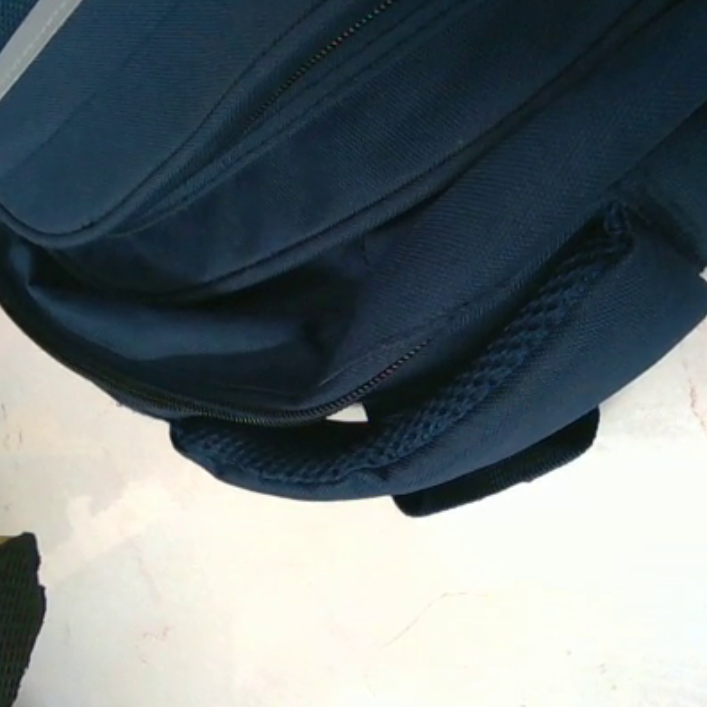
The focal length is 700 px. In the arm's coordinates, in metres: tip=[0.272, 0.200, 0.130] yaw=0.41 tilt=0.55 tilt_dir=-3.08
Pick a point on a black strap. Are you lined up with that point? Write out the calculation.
Black strap: at (572, 440)
Where the gripper would land: (524, 414)
Error right in the image ≈ 0.004 m
Error up in the image ≈ -0.017 m
Image right, in the arm's axes = (cos(yaw), sin(yaw)) = (cos(0.41), sin(0.41)) = (0.917, 0.399)
Image up, in the arm's axes = (-sin(yaw), cos(yaw)) = (-0.399, 0.917)
Move = error right × image right + error up × image up = 0.004 × (0.917, 0.399) + (-0.017) × (-0.399, 0.917) = (0.010, -0.014) m
New position = tip + move = (0.272, 0.200) + (0.010, -0.014) = (0.282, 0.186) m
Distance to move = √(0.010² + (-0.014)²) = 0.017 m
Lined up (within 0.02 m)? 0.017 < 0.02, so yes
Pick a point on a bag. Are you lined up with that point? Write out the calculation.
Bag: at (393, 63)
Where the gripper would land: (524, 414)
Error right in the image ≈ -0.032 m
Error up in the image ≈ 0.069 m
Image right, in the arm's axes = (cos(yaw), sin(yaw)) = (cos(0.41), sin(0.41)) = (0.917, 0.399)
Image up, in the arm's axes = (-sin(yaw), cos(yaw)) = (-0.399, 0.917)
Move = error right × image right + error up × image up = -0.032 × (0.917, 0.399) + 0.069 × (-0.399, 0.917) = (-0.057, 0.051) m
New position = tip + move = (0.272, 0.200) + (-0.057, 0.051) = (0.215, 0.251) m
Distance to move = √((-0.057)² + 0.051²) = 0.076 m
Lined up (within 0.02 m)? 0.076 ≥ 0.02, so no
